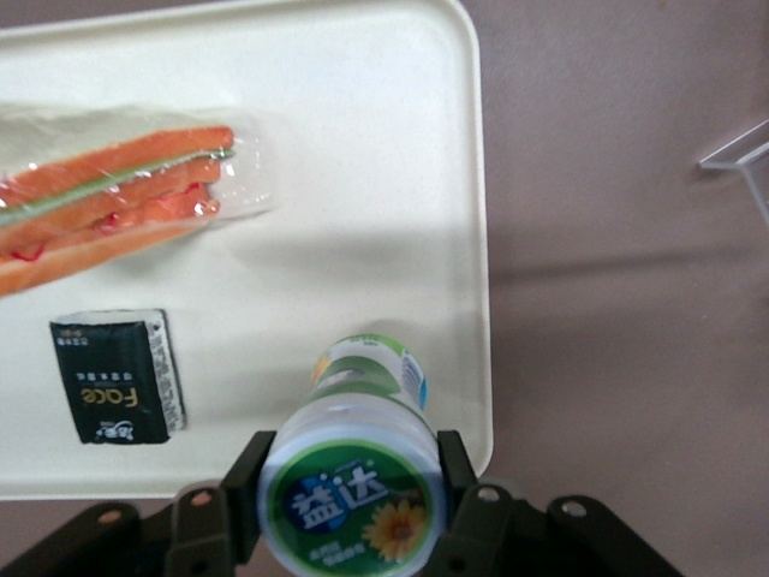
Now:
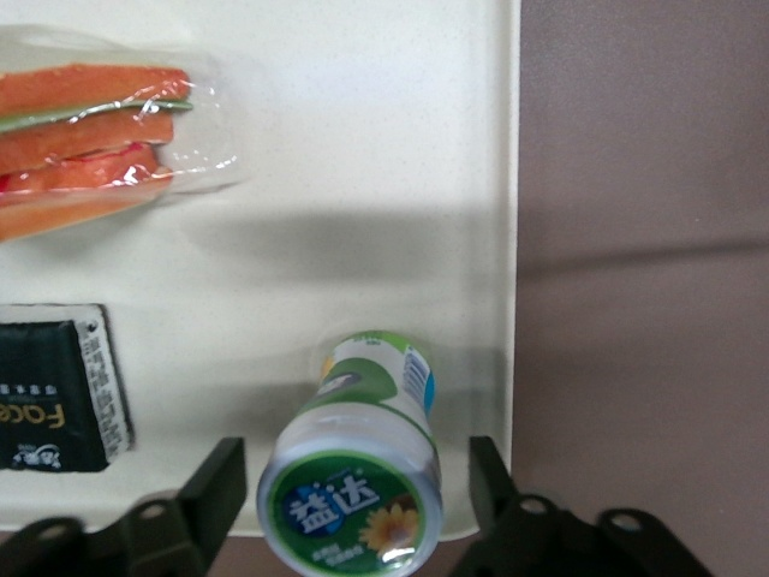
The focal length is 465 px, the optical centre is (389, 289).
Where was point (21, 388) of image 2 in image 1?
[104, 375]
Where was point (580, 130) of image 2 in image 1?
[533, 162]
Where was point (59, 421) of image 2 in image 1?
[133, 401]
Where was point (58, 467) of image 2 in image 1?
[131, 439]
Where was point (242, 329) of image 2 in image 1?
[274, 326]
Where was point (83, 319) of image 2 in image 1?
[150, 320]
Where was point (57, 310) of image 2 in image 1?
[129, 314]
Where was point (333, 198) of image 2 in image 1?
[344, 220]
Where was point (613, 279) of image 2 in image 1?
[566, 276]
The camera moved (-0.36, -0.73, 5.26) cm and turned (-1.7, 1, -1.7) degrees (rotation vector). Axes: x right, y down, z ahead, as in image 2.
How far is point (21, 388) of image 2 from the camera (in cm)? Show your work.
In image 1: (104, 375)
Lens distortion: small
Corrected for the turn = (104, 375) rotated by (1.7, -1, 1.7) degrees = (92, 353)
Shift in x = 92 - 21 = 71 px
Pixels from centre = 92 - 389 = -297 px
Depth = (focal length * move right - pixels from centre * move ahead) / shift = (465 * (-0.36) - (-297) * 5.26) / 71 = (-167.4 - (-1562.22)) / 71 = 1394.82 / 71 = 19.6 cm
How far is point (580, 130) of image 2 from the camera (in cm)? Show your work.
In image 1: (533, 162)
Lens distortion: small
Corrected for the turn = (533, 162) rotated by (1.7, -1, 1.7) degrees = (529, 152)
Shift in x = 529 - 580 = -51 px
Pixels from centre = 529 - 389 = 140 px
Depth = (focal length * move right - pixels from centre * move ahead) / shift = (465 * (-0.36) - 140 * 5.26) / (-51) = (-167.4 - 736.4) / (-51) = -903.8 / (-51) = 17.7 cm
